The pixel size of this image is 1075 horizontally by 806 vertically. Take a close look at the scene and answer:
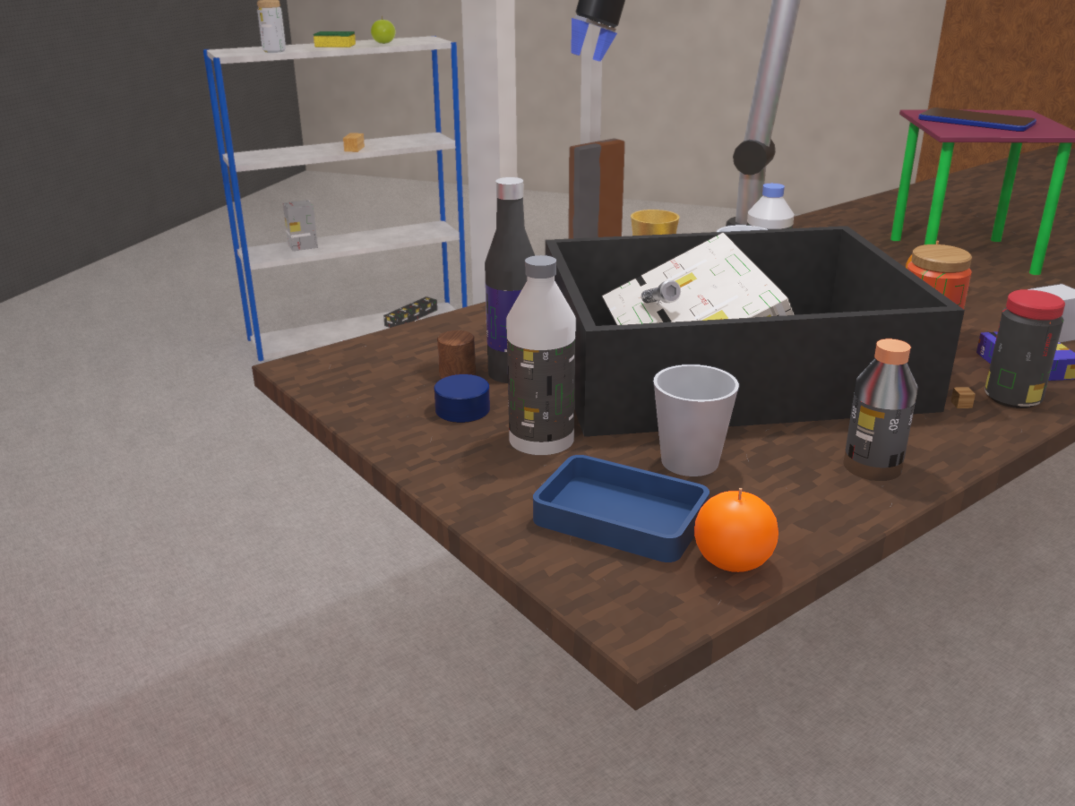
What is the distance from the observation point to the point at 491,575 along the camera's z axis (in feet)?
2.767

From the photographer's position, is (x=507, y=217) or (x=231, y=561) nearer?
(x=507, y=217)

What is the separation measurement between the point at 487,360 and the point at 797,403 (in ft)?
1.181

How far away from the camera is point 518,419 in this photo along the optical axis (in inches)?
38.96

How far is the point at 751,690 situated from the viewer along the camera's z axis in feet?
5.466

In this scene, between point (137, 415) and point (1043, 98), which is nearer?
point (1043, 98)

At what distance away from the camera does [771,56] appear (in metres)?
1.457

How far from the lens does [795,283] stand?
51.20 inches

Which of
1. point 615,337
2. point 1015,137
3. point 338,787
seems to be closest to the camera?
point 615,337

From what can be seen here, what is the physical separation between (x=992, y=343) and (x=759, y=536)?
1.854ft

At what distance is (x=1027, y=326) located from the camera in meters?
1.036

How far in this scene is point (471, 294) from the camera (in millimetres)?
3355

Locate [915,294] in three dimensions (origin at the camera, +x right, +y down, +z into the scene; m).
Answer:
(0.423, -0.122, 1.095)

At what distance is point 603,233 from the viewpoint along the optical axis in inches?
121.20

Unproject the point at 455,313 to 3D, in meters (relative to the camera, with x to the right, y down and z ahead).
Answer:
(-0.112, -0.122, 1.340)

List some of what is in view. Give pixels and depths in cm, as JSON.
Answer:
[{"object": "phone", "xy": [977, 119], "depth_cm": 143.1}, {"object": "block", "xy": [962, 398], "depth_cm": 107.8}]

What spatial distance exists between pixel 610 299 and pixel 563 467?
0.349m

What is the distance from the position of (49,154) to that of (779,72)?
9.357ft
